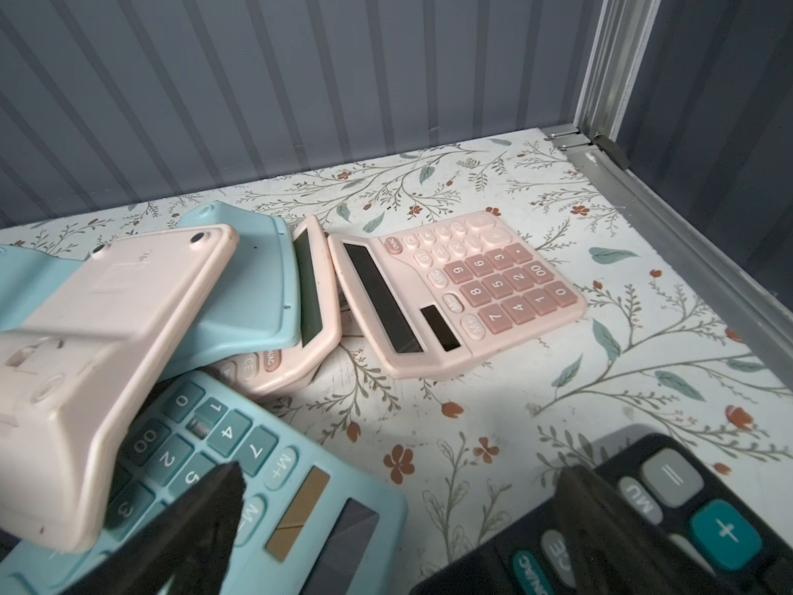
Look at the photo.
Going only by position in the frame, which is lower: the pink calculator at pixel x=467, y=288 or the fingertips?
the fingertips
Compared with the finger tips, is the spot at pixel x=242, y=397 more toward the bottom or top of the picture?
top
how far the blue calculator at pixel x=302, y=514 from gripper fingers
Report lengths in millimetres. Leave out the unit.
76
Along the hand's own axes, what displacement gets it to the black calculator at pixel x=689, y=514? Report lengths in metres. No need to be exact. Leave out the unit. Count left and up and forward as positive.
[-0.12, -0.05, 0.02]
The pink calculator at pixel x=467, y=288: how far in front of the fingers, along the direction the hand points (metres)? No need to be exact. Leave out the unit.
0.13
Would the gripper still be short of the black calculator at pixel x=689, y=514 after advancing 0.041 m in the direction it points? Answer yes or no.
no
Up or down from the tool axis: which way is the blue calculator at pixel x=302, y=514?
down
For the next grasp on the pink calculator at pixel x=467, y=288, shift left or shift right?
right
